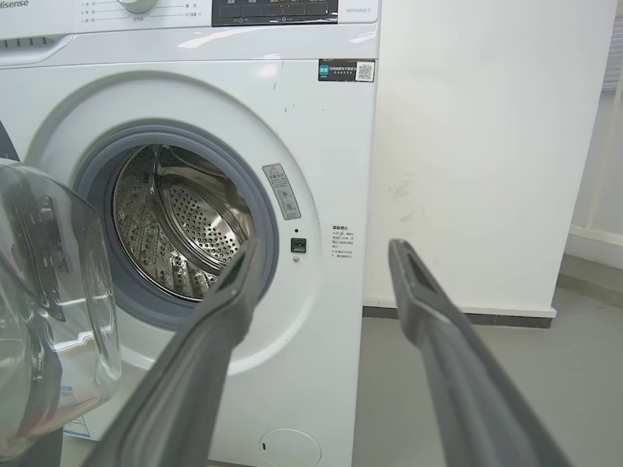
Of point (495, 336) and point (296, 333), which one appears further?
point (495, 336)

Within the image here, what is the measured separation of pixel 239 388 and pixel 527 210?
946 millimetres

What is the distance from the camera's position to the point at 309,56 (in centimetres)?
38.9

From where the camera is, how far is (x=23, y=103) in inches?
17.85

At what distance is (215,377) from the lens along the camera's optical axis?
0.255 ft

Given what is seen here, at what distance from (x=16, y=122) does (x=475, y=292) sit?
1.199m

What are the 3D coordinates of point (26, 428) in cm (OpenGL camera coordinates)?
(-22.4, -15.4, -24.8)

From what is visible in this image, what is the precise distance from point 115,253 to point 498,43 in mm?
1050

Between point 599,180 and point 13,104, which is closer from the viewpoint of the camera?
point 13,104

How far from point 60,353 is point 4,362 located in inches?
1.63

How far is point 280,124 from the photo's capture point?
41.2cm

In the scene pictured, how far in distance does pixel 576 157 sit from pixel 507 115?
0.245 m

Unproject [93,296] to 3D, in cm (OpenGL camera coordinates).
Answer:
(-22.5, -6.5, -33.3)

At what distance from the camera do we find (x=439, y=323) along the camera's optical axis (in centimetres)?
7.9

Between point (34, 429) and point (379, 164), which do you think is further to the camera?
point (379, 164)

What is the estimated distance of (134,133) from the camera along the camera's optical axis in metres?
0.461

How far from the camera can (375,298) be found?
43.98 inches

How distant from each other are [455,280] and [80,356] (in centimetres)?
103.1

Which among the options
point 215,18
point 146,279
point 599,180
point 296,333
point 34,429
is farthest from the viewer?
point 599,180

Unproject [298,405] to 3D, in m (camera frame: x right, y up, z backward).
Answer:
(-0.023, -0.296, -0.553)

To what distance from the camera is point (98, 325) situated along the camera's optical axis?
0.322 metres

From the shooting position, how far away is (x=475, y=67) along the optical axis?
0.865 meters

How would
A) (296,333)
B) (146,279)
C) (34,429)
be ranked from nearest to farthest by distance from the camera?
(34,429)
(296,333)
(146,279)
